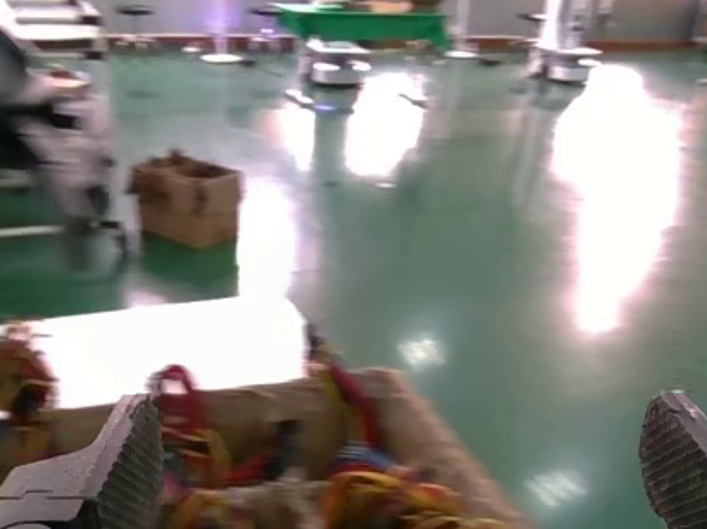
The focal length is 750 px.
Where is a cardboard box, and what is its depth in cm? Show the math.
Location: (183, 186)
Edge pixels: (130, 182), (238, 216)
Size in pixels = sqrt((238 - 130)^2 + (216 - 182)^2) = 113 px
Physical size: about 44.2 cm
Depth = focal length * physical size / size in pixels = 750 * 44.2 / 113 = 293.4 cm
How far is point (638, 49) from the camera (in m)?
7.784
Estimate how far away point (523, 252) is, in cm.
330.1
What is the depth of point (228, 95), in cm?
520.0
